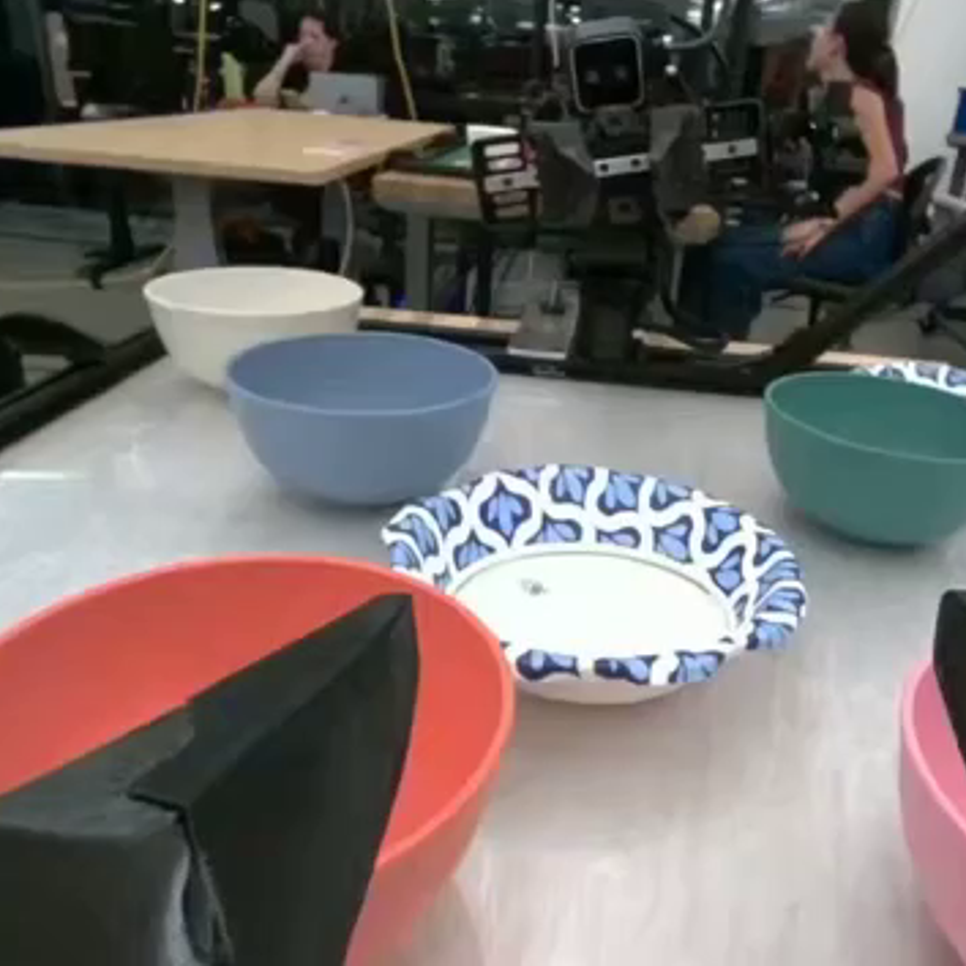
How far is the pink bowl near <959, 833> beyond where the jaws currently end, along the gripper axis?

The gripper's remaining advance to be level with the pink bowl near <959, 833> is 3.1 inches.

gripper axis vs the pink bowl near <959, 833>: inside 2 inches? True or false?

False

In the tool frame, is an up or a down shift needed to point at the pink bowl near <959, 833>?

In gripper coordinates, the vertical direction toward the pink bowl near <959, 833> is down.

